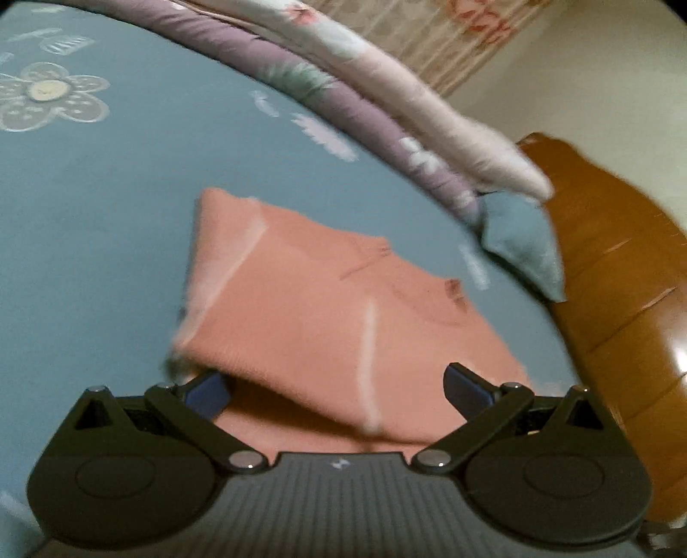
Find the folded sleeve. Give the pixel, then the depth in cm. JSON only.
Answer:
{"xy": [300, 309], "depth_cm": 20.8}

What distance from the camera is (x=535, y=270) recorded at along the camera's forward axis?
2.688 feet

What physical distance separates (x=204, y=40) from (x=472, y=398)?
0.756m

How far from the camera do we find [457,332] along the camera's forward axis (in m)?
0.359

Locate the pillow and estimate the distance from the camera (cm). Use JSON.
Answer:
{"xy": [523, 240], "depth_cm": 76.5}

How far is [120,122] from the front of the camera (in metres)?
0.218

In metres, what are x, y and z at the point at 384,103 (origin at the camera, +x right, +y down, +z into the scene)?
(0.104, -0.438, 0.657)

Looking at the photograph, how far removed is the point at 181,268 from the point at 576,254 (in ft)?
3.950

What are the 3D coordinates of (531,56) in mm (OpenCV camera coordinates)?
(1463, -1780, 1612)

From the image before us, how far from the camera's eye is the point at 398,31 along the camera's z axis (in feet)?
5.268

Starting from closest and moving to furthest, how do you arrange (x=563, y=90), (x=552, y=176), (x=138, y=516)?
(x=138, y=516), (x=552, y=176), (x=563, y=90)

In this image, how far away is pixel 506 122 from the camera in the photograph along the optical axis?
67.63 inches

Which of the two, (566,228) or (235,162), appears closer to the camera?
(235,162)

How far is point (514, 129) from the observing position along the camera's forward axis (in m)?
1.634

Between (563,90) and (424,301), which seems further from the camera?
(563,90)

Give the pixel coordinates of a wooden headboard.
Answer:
[622,300]

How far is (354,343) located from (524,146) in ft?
5.562

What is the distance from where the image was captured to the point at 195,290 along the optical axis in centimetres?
16.2

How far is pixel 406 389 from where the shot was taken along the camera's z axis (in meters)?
0.228

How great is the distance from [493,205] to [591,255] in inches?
18.55
